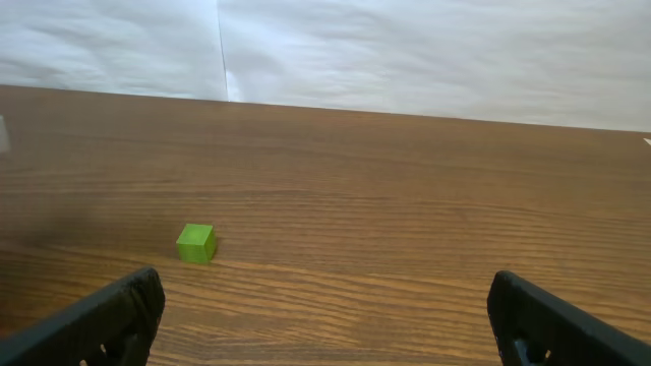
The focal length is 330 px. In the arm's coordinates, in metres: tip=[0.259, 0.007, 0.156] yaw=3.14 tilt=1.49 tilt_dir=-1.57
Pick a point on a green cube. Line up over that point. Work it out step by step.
Green cube: at (195, 244)
Where the gripper would land: below the image
Gap right in the image ≈ -0.117 m
Gap up in the image ≈ 0.161 m
Image right, in the arm's axes = (cos(yaw), sin(yaw)) = (cos(3.14), sin(3.14)) = (-1.000, 0.002)
Image up, in the arm's axes = (-sin(yaw), cos(yaw)) = (-0.002, -1.000)
Move = gap right × image right + gap up × image up = -0.117 × (-1.000, 0.002) + 0.161 × (-0.002, -1.000) = (0.117, -0.161) m
Goal = tip + move = (0.259, 0.007) + (0.117, -0.161) = (0.376, -0.154) m
Length of the move = √(0.117² + (-0.161)²) = 0.199 m
Already lined up (within 0.02 m)? 0.199 ≥ 0.02, so no
